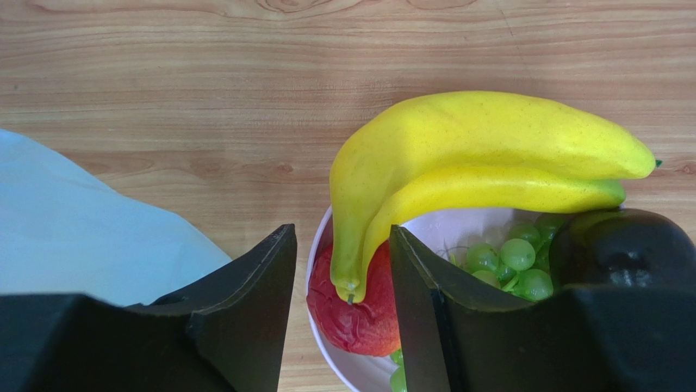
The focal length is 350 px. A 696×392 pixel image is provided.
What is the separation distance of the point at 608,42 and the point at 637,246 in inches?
5.08

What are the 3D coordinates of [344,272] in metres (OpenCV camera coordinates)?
(0.000, 0.031, 0.139)

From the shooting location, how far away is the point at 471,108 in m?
0.15

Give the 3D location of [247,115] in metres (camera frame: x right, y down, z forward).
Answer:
(-0.059, -0.048, 0.213)

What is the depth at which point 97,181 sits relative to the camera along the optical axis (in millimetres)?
215

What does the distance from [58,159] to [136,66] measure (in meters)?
0.07

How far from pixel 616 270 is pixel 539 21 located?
0.15 m

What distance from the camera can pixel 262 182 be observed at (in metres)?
0.22

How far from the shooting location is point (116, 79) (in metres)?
0.21

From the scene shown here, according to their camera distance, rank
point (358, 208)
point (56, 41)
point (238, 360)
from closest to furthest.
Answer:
1. point (238, 360)
2. point (358, 208)
3. point (56, 41)

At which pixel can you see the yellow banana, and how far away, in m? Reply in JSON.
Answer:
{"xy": [482, 155], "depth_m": 0.159}

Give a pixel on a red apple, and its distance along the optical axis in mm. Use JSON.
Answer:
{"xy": [359, 314], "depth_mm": 165}

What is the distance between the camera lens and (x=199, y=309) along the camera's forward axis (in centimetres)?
6.4

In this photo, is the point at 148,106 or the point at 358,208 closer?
the point at 358,208

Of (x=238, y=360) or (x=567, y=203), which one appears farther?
(x=567, y=203)

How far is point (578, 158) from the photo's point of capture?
0.16 m

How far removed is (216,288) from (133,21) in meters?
0.19

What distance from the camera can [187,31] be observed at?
203mm

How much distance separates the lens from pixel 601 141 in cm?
15.8
